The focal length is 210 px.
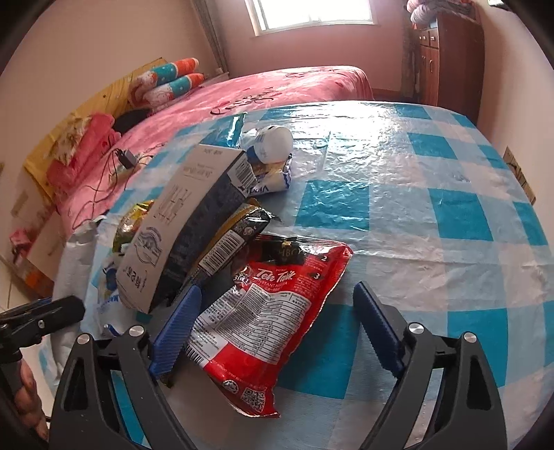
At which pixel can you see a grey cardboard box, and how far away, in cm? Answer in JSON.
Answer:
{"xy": [166, 242], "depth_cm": 12.7}

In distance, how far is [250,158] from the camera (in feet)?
0.665

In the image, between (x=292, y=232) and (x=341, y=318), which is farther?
(x=292, y=232)

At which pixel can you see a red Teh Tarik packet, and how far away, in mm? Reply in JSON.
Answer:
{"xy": [266, 312], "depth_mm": 101}

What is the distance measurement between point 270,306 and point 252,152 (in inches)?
5.99

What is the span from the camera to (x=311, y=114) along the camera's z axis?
30.3 centimetres

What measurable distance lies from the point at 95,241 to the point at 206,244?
10.06 inches

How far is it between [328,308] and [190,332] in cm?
7.9

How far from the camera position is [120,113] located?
57.41 inches

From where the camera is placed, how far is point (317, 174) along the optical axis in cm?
19.9

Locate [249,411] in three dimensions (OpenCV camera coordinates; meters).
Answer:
(-0.014, 0.085, 0.072)

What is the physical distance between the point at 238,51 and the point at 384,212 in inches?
119.14

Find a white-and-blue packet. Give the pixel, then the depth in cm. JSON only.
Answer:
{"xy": [271, 184], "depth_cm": 18.2}

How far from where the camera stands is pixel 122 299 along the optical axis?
0.127m

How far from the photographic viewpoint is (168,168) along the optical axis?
0.304m

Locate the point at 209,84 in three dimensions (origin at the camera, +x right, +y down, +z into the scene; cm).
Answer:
(-79.6, -165.8, 193.7)

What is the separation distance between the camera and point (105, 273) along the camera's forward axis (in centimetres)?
15.7

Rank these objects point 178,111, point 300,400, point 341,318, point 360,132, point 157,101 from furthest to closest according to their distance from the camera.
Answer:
point 157,101
point 178,111
point 360,132
point 341,318
point 300,400

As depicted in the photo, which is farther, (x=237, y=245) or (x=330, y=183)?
(x=330, y=183)

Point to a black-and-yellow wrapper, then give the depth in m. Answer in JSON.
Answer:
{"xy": [235, 235], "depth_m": 0.132}

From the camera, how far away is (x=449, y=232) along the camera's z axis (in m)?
0.125
